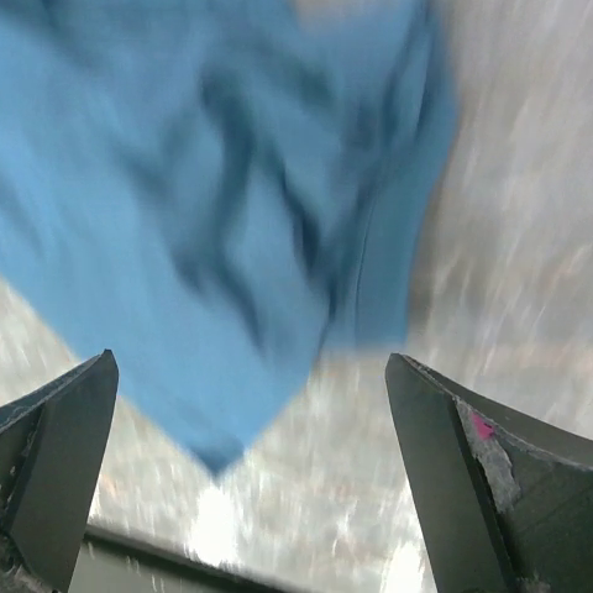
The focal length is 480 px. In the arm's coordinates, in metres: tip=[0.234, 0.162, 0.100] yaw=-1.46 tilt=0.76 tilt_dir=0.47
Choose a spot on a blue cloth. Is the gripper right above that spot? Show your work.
Blue cloth: pixel (198, 179)
Going straight down, the gripper lands at: (309, 314)
Error right in the image ≈ -0.053 m
Error up in the image ≈ 0.063 m
Image right, in the arm's axes = (cos(yaw), sin(yaw)) = (cos(-1.46), sin(-1.46)) = (0.111, -0.994)
Image up, in the arm's axes = (-sin(yaw), cos(yaw)) = (0.994, 0.111)
Move = error right × image right + error up × image up = -0.053 × (0.111, -0.994) + 0.063 × (0.994, 0.111) = (0.057, 0.060) m
Goal = tip + move = (0.234, 0.162) + (0.057, 0.060) = (0.291, 0.222) m
Distance to move = √(0.057² + 0.060²) = 0.083 m
Lined up (within 0.02 m)? 0.083 ≥ 0.02, so no
